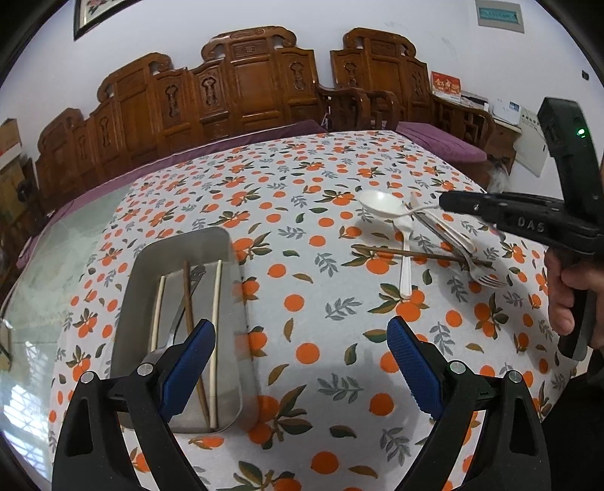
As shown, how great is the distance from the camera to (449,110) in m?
1.010

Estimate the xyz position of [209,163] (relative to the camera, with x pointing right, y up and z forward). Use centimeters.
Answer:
(-24.1, 24.4, 53.8)

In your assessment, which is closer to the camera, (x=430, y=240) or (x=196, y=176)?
(x=430, y=240)

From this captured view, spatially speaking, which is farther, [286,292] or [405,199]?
[405,199]

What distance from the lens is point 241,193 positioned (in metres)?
0.401

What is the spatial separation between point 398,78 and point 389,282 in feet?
4.932

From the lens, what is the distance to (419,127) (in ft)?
3.494

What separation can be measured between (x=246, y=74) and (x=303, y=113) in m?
0.397

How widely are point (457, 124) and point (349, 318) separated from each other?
4.794 ft

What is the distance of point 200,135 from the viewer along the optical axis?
1050 millimetres

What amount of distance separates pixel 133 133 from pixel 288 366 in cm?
145.6

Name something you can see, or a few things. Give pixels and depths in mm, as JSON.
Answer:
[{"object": "cloth", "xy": [302, 189], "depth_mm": 394}, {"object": "metal tray", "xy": [145, 264], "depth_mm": 234}, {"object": "metal fork", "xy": [487, 280], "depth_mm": 228}, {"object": "brown chopstick", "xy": [412, 255], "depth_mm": 267}]

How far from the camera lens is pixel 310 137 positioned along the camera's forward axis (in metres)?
0.614

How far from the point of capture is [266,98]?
1.032m

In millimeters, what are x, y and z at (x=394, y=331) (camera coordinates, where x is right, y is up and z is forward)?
(47, -37, 106)

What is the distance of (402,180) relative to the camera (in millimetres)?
406

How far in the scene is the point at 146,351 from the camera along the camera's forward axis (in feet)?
0.626

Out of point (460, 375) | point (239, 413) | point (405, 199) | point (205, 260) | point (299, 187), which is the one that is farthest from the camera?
point (299, 187)
